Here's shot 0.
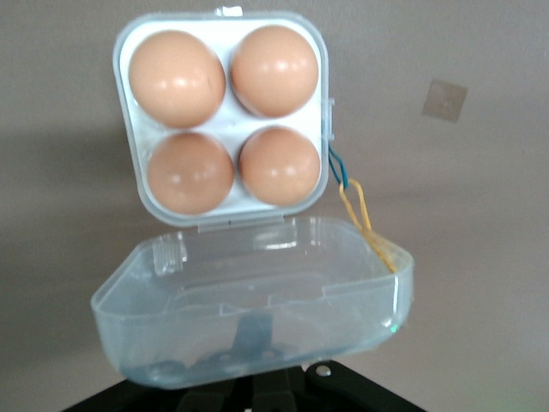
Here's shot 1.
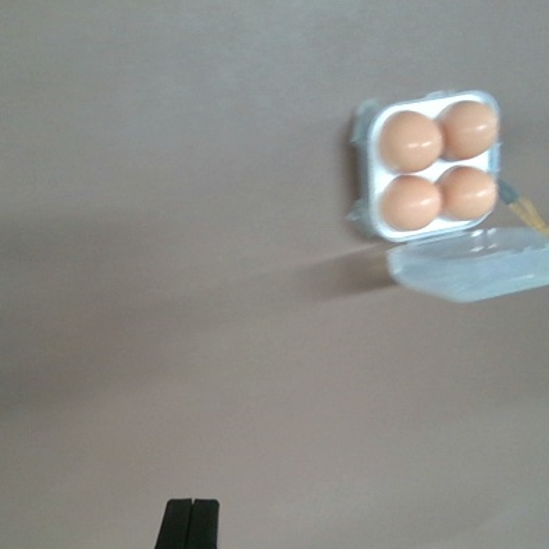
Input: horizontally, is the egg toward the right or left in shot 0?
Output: Left
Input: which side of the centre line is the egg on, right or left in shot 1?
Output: Right
